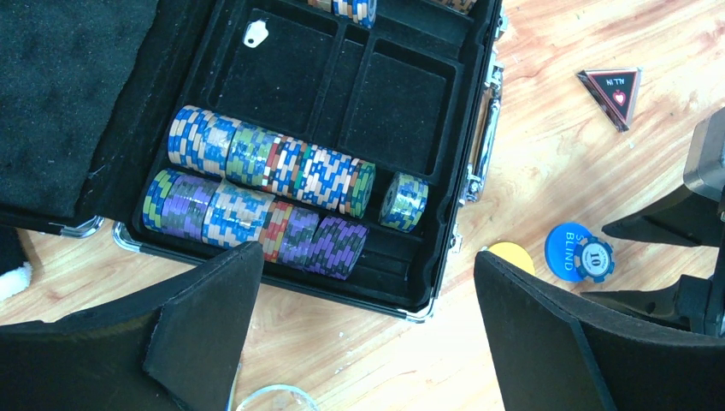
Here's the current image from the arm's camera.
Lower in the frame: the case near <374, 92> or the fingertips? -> The fingertips
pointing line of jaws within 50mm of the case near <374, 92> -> Yes
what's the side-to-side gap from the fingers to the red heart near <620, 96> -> Right: 235mm
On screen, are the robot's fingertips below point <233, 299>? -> No
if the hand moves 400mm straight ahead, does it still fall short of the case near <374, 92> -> No
